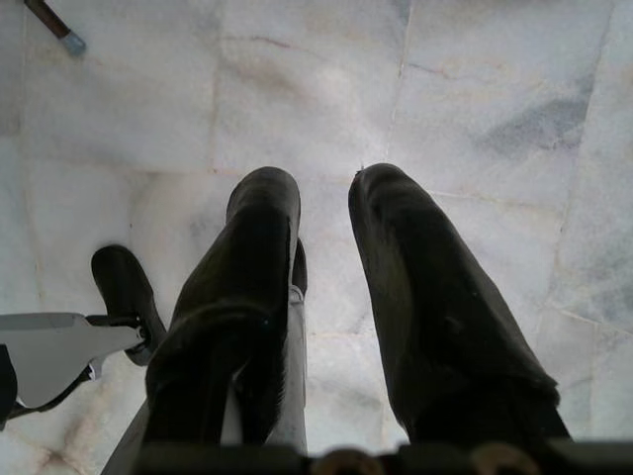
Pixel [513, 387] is 57 cm above the floor.
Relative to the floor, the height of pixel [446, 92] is 0 cm.
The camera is 63 cm above the floor.
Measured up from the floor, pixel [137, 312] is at 5 cm.
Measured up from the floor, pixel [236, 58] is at 0 cm.
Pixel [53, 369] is 26 cm above the floor.
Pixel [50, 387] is 26 cm above the floor.
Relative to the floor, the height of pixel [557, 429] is 57 cm.
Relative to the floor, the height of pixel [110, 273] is 3 cm.
